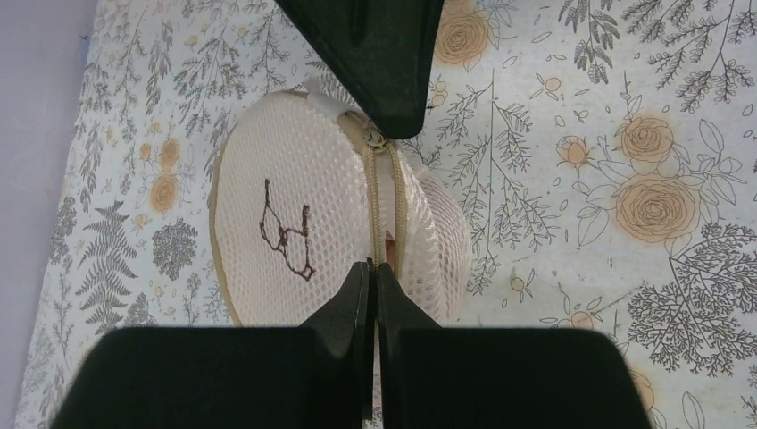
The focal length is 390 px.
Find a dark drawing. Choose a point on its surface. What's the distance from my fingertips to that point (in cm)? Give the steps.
Where the fingertips would meet: at (374, 267), depth ≈ 14.9 cm
Dark drawing: at (685, 325), depth ≈ 20.7 cm
Ahead = object depth - fingertip depth = 20.7 - 14.9 = 5.8 cm
Right of the fingertips ≈ 16.9 cm
Down from the fingertips ≈ 4.0 cm
Total distance = √(ahead² + right² + down²) = √(5.8² + 16.9² + 4.0²) = 18.3 cm
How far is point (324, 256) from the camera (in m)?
0.163
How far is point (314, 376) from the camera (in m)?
0.037
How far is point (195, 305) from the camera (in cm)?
35.0
